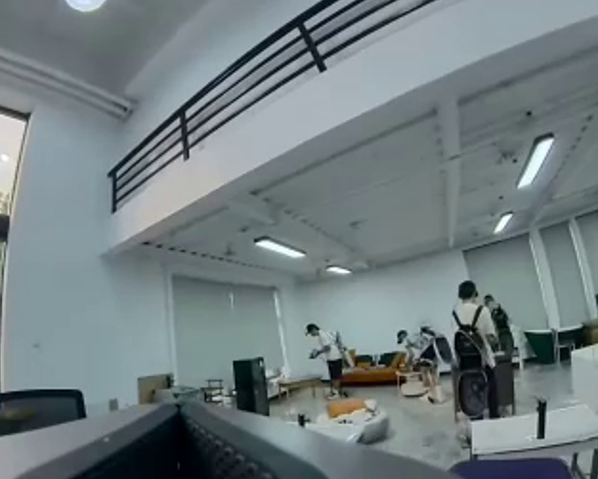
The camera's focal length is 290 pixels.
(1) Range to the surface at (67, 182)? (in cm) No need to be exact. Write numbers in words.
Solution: two hundred seventy-seven centimetres
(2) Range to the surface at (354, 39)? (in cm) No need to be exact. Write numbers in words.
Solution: two hundred seven centimetres
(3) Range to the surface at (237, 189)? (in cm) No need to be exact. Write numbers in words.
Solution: two hundred forty-one centimetres
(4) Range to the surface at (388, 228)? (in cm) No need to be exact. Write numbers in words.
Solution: four hundred forty-seven centimetres
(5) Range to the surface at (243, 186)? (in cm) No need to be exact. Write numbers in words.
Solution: two hundred thirty-eight centimetres
